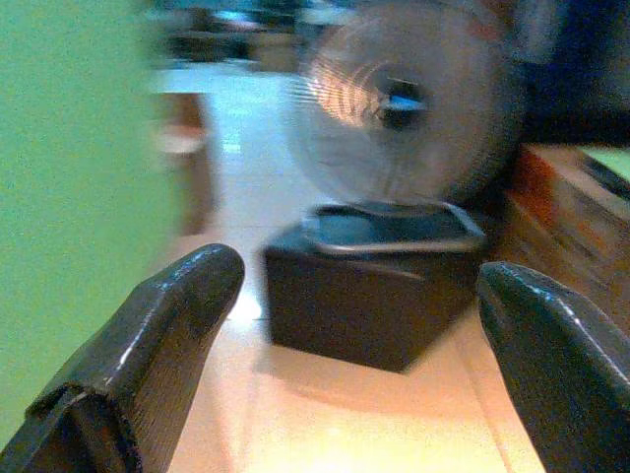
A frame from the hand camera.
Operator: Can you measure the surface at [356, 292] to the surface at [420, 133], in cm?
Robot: 36.4
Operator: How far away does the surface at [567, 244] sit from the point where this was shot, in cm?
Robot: 88.4
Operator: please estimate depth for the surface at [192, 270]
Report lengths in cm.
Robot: 8.4
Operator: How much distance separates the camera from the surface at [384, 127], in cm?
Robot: 76.8
